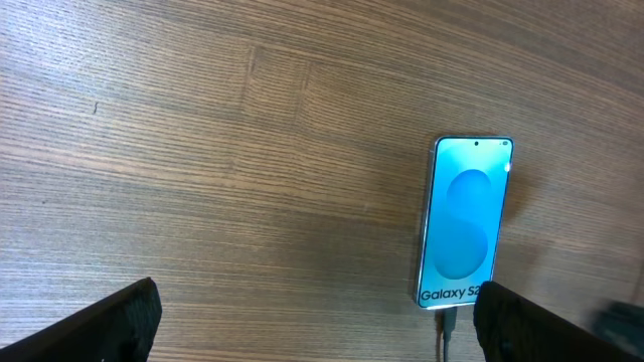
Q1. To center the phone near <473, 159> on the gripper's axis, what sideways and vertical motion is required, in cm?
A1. Right by 11.7 centimetres, down by 2.3 centimetres.

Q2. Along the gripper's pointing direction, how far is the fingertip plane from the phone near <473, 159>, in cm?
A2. About 16.3 centimetres.

